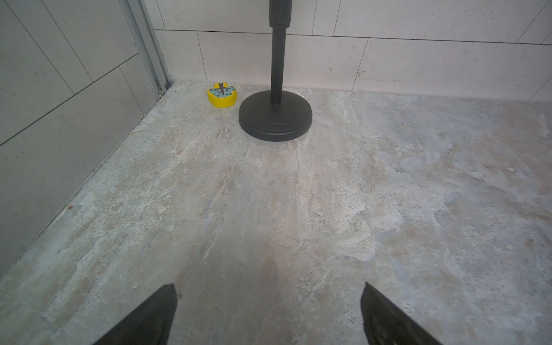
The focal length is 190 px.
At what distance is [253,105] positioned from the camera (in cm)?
29.9

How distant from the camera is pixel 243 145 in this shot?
0.858 ft

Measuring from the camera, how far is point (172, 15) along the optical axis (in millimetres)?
335

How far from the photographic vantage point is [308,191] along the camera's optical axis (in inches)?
8.37

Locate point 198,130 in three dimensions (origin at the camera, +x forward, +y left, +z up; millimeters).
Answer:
(282, 105, 65)

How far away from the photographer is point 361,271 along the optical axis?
0.161m

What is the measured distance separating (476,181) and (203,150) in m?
0.327

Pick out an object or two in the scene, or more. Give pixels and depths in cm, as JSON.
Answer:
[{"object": "marble tabletop", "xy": [328, 209], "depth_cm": 19.8}]

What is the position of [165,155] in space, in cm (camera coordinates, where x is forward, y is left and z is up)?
(25.2, 13.6, 2.7)

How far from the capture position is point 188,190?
21.5 cm

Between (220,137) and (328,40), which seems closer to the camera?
(220,137)

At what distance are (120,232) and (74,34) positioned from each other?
250mm

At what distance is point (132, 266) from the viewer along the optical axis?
6.48 inches

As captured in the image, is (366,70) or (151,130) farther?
(366,70)

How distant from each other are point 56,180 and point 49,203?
0.025m

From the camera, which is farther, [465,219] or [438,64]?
[438,64]

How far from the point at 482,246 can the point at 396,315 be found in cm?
18.0

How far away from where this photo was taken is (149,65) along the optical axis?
14.10 inches
